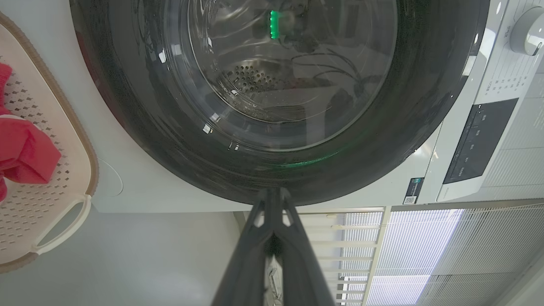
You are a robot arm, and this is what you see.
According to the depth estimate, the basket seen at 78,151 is 421 mm from the camera.
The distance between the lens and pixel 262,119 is 435 mm.
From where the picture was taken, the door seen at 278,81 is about 414 mm away.
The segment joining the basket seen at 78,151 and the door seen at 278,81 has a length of 378 mm.
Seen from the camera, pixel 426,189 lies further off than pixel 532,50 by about 122 mm.
